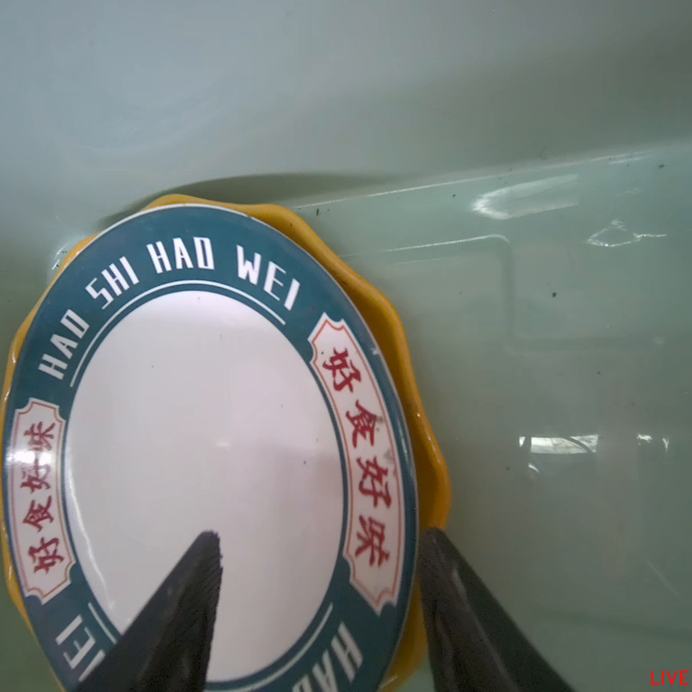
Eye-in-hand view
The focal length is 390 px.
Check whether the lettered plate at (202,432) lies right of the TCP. no
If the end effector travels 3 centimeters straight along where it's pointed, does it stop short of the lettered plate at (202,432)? yes
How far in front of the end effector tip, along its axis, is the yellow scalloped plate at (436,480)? ~2.3 centimeters
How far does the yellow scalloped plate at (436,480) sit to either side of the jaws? 3.7 centimeters right
